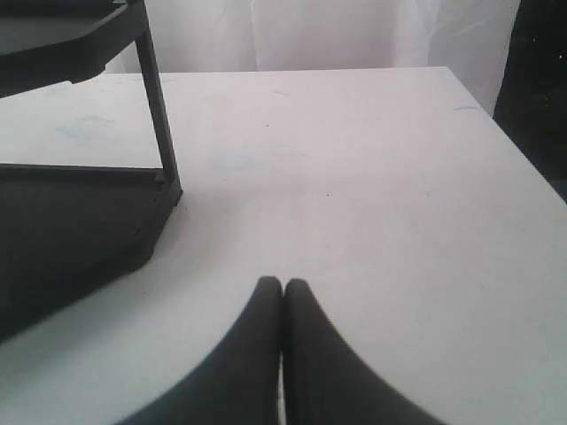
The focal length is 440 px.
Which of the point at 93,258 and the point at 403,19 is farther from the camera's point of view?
the point at 403,19

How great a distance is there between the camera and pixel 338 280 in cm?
33.9

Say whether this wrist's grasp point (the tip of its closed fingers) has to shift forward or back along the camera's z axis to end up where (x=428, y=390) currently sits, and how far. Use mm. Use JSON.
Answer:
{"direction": "forward", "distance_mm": 140}

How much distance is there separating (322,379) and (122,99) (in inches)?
25.70

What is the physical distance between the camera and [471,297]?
1.048ft

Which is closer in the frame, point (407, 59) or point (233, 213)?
point (233, 213)

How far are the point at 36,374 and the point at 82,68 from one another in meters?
0.195

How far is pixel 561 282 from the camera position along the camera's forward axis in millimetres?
328

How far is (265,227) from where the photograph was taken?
0.394 meters

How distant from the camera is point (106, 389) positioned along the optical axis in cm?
27.5

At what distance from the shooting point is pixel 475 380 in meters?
0.265

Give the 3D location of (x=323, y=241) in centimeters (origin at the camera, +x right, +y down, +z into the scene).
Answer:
(3.6, 4.0, 37.6)

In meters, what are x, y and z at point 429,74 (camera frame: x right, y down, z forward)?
(0.223, -0.182, 0.667)

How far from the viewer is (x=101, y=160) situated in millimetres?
504

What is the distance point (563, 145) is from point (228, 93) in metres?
0.761

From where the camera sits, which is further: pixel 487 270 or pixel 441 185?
pixel 441 185

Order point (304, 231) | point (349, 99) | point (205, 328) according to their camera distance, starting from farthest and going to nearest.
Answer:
point (349, 99) → point (304, 231) → point (205, 328)

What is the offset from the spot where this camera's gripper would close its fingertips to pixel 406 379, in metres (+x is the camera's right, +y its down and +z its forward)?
(0.075, 0.080, 0.146)

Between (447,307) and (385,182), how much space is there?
160mm

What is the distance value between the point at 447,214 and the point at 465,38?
435 millimetres

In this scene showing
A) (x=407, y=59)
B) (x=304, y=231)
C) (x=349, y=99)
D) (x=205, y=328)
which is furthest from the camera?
(x=407, y=59)

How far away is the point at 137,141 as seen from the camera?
54.0 cm

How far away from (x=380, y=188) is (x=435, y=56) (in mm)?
398

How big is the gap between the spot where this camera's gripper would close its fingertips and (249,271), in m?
0.233

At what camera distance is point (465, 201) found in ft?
1.348

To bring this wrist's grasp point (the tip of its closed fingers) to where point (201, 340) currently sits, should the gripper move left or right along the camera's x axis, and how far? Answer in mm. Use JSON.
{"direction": "left", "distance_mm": 54}

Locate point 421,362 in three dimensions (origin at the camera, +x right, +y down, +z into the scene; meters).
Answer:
(0.087, 0.105, 0.275)
